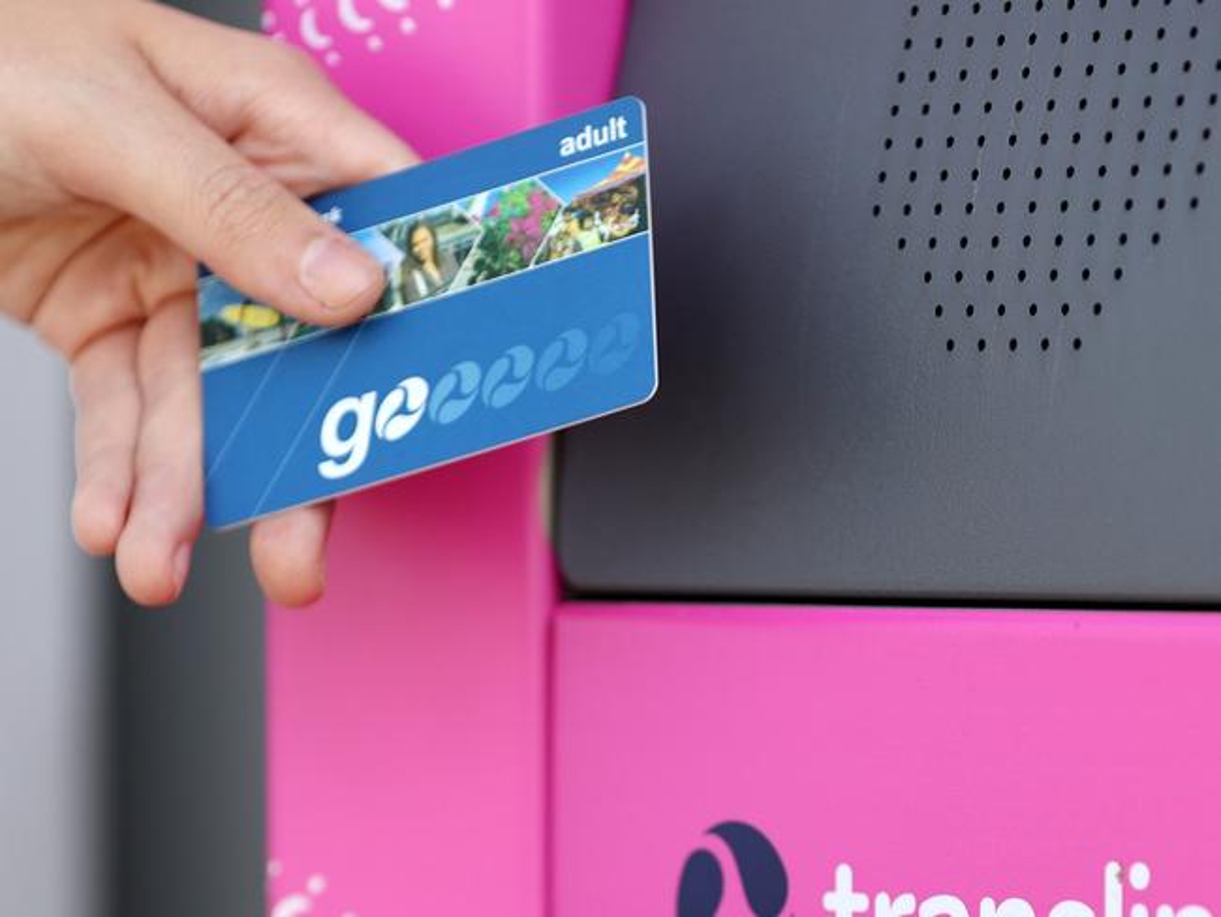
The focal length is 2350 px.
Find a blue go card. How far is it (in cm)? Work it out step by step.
Position in the image: (444, 322)
Edges: (207, 472), (647, 194)
Size in pixels = sqrt((647 - 207)^2 + (472 - 194)^2) = 520 px
True size ≈ 9.6 cm
Depth = focal length * true size / size in pixels = 2350 * 9.6 / 520 = 43.4 cm
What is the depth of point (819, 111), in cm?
45.5
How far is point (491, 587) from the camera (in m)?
0.46
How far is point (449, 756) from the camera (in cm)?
45.6
